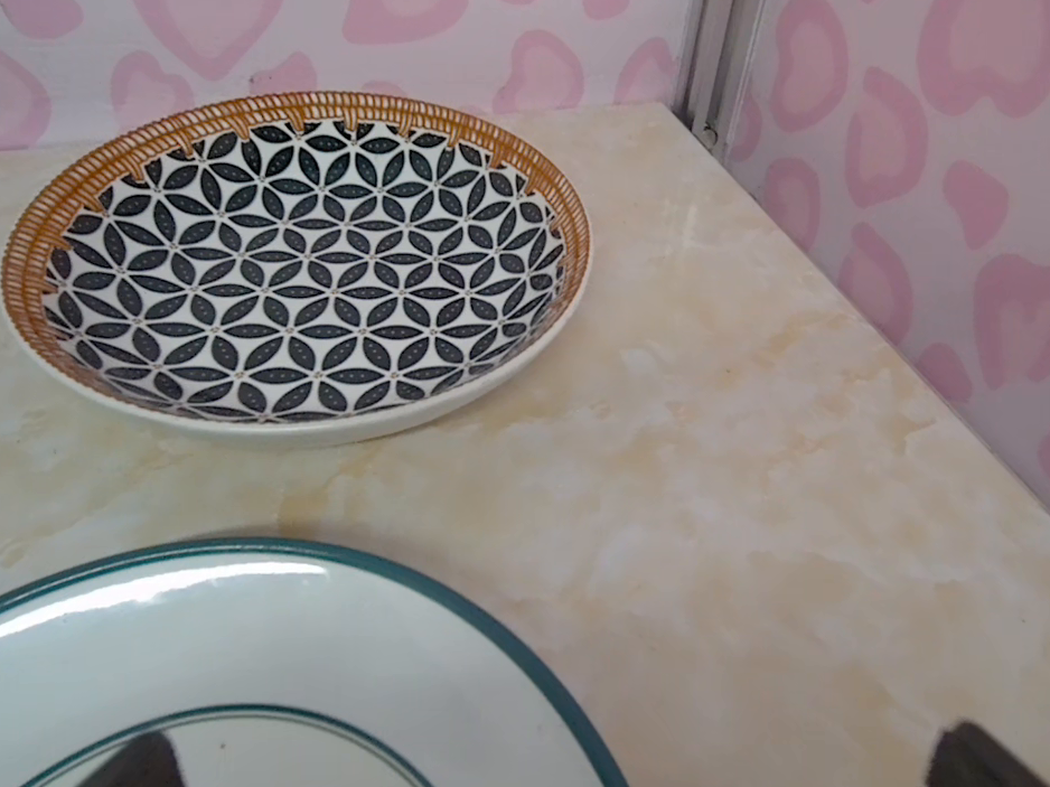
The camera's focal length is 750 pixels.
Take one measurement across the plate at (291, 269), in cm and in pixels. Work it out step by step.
Real size ~ 19.5 cm
Edges: (3, 268), (588, 268)
Size in pixels = 588 - 3 = 585 px
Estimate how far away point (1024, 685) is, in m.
0.21
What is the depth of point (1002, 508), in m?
0.26
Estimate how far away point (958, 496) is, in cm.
26.4
